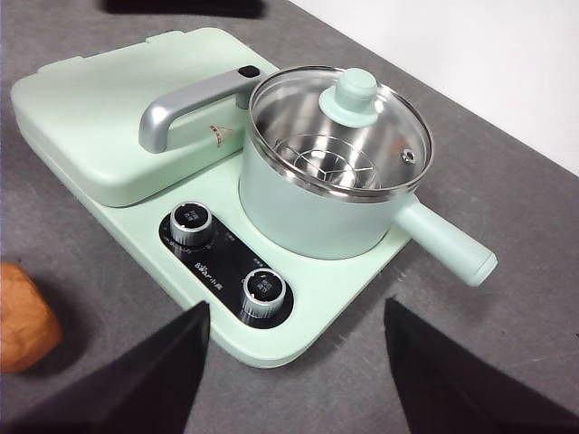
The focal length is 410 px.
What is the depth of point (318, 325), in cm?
31.7
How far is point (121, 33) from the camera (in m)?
0.61
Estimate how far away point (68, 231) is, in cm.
38.3
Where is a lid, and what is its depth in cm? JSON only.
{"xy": [350, 153], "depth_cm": 38.2}
